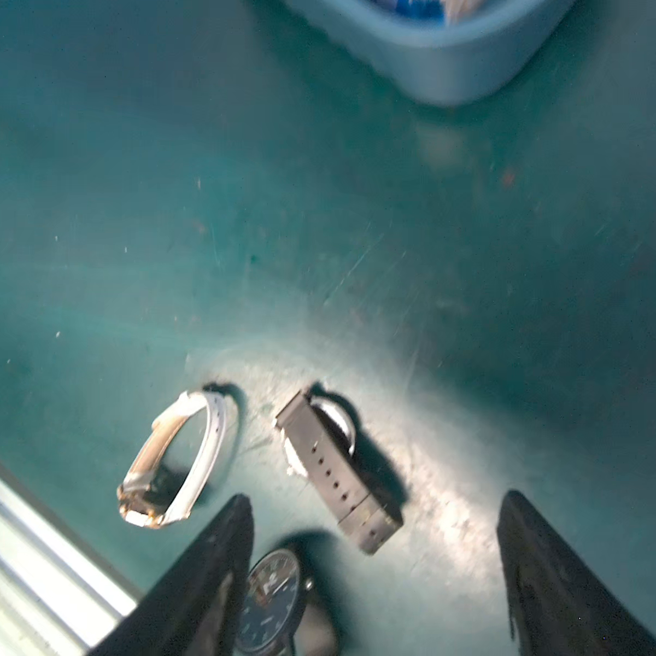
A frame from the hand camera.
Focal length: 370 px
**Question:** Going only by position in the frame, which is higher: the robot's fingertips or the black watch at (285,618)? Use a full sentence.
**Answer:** The robot's fingertips are higher in the frame.

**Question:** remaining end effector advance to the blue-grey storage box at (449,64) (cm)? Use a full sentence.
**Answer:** Ignoring sideways offset, the blue-grey storage box at (449,64) is ahead of the fingertips along the approach axis by 10.8 centimetres.

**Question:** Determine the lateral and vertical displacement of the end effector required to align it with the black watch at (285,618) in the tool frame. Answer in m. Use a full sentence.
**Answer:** The alignment correction needed for the black watch at (285,618) in the end effector's frame is 0.040 metres left and 0.094 metres down.

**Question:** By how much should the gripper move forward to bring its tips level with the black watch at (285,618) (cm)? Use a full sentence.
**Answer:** The black watch at (285,618) lies ahead of the gripper tips, along the gripper axis, by 2.6 centimetres.

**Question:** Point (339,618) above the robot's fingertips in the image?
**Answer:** No.

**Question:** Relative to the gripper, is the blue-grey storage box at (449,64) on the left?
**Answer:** No.

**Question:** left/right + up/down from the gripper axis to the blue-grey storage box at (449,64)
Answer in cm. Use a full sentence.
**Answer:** The in-plane displacement from the gripper axis to the blue-grey storage box at (449,64) amounts to 2.7 centimetres right and 10.6 centimetres up.

